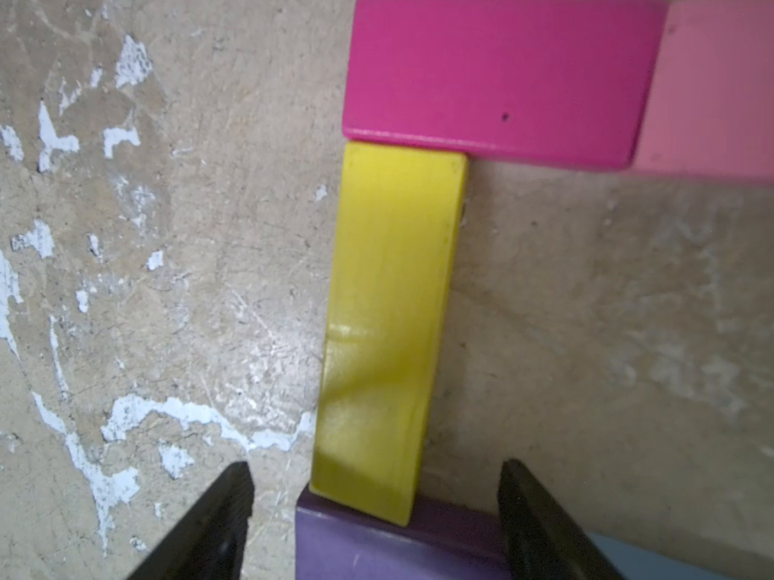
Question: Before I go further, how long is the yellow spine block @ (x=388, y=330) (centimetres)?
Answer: It's 9 cm long.

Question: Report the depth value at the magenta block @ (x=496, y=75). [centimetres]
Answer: About 8 cm from the camera.

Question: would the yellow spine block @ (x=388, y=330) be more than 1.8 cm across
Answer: Yes

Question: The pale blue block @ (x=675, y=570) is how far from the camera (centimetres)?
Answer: The camera is 9 cm from the pale blue block @ (x=675, y=570).

